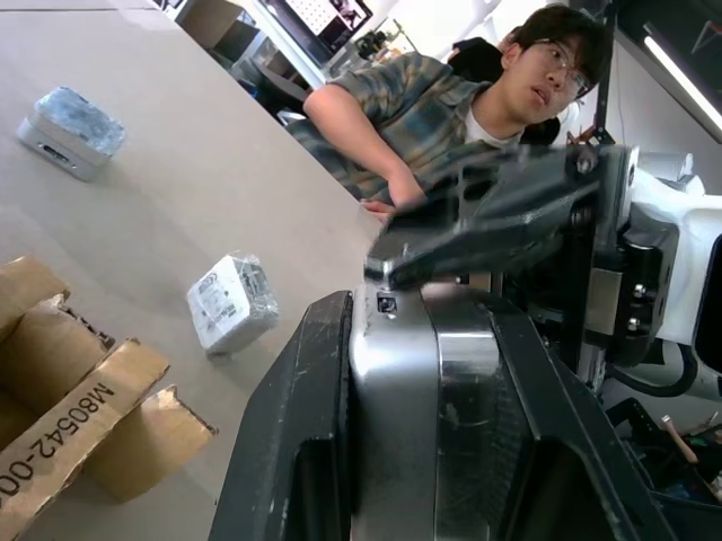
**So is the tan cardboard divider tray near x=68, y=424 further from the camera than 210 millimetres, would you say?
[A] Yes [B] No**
B

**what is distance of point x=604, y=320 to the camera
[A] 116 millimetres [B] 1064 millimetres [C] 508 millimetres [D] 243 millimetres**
A

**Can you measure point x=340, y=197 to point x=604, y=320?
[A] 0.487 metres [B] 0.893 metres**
A

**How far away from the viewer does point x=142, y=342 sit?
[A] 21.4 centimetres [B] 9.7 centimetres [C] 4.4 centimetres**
A

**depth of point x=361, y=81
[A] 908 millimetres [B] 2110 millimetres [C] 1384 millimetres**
A

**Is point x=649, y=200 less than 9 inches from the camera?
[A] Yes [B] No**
A

